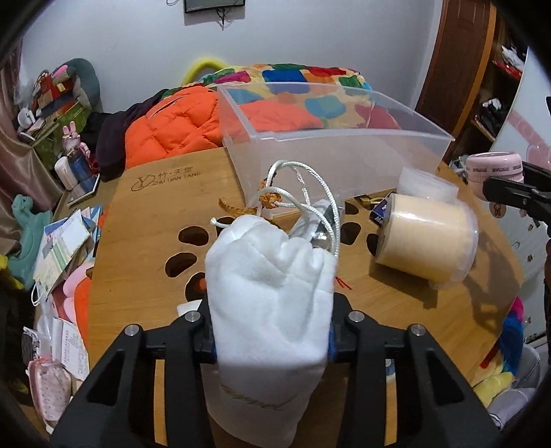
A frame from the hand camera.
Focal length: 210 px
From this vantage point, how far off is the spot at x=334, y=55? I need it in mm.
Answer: approx. 1314 millimetres
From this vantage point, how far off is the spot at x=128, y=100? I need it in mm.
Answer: approx. 1140 millimetres
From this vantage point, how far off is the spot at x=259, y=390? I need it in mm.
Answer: approx. 61 millimetres
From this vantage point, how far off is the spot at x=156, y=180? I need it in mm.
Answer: approx. 205 millimetres
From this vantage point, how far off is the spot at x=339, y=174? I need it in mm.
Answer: approx. 162 millimetres
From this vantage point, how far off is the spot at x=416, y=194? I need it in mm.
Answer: approx. 154 millimetres
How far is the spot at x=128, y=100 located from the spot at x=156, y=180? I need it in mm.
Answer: approx. 1644 millimetres
